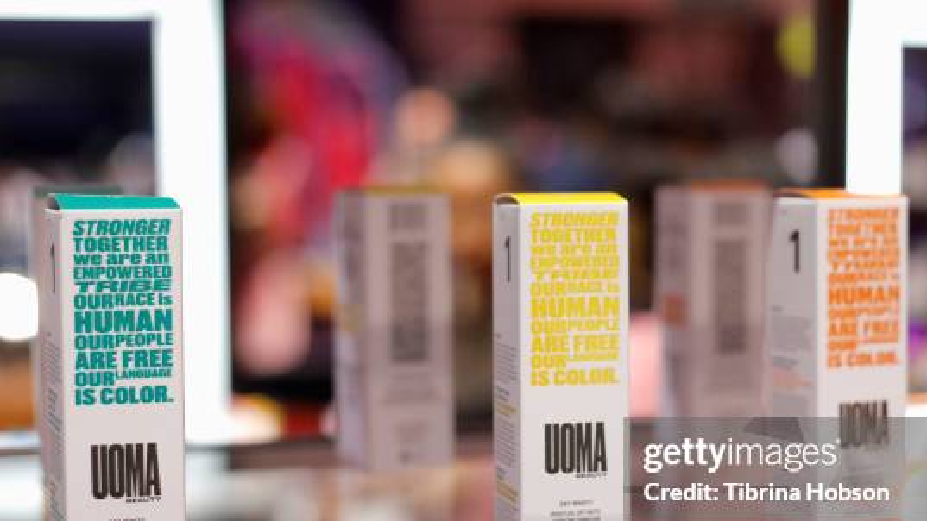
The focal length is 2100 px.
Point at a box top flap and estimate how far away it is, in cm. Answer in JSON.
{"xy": [111, 202], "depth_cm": 68.5}
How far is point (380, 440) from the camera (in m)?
0.90
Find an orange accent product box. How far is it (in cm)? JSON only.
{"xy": [838, 307], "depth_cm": 77.0}
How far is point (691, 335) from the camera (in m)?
0.96
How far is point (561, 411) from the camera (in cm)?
73.0
